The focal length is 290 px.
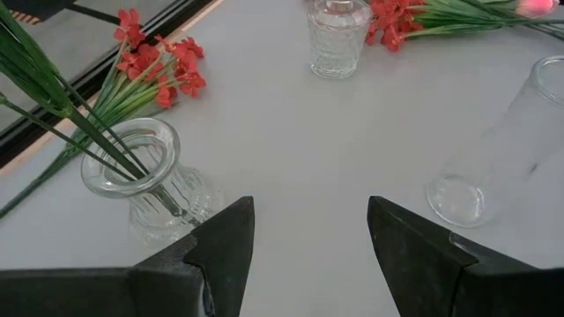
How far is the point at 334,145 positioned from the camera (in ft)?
1.02

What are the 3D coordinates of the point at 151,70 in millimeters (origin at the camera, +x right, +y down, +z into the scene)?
(-164, -112, 347)

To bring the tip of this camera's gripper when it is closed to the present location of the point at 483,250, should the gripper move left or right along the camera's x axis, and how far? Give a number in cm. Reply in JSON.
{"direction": "right", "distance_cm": 3.5}

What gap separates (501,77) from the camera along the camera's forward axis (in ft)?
1.18

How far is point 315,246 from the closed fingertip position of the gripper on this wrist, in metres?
0.15

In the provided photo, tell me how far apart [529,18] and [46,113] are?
2.123 feet

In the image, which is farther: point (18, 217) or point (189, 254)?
point (18, 217)

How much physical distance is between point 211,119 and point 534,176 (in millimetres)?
348

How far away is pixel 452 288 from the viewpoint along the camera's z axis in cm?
6.0

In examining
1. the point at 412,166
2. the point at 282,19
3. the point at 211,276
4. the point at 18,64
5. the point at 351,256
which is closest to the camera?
the point at 211,276

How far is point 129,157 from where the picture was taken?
0.508 ft

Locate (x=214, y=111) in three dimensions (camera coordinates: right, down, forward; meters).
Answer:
(-0.085, -0.061, 0.346)

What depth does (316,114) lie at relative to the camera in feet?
1.11

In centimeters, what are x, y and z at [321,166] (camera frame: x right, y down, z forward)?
(3.8, 0.6, 29.8)

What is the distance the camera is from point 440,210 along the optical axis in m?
0.27

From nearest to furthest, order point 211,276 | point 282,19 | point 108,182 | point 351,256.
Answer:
point 211,276
point 108,182
point 351,256
point 282,19

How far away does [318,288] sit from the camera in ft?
0.77

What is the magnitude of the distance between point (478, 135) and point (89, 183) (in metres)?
0.36

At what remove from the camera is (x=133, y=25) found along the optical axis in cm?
35.1

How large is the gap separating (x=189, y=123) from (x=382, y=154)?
221 millimetres

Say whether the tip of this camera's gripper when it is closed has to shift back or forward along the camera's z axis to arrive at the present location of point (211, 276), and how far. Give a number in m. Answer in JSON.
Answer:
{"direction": "back", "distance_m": 0.047}

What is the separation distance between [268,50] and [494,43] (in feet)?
1.04

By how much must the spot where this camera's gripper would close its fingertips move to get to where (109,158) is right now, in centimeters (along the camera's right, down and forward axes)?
(-9.8, -2.0, 3.2)

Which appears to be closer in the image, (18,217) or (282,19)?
(18,217)

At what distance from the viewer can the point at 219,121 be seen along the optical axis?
33.7 cm

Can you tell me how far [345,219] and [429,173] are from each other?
0.340 ft
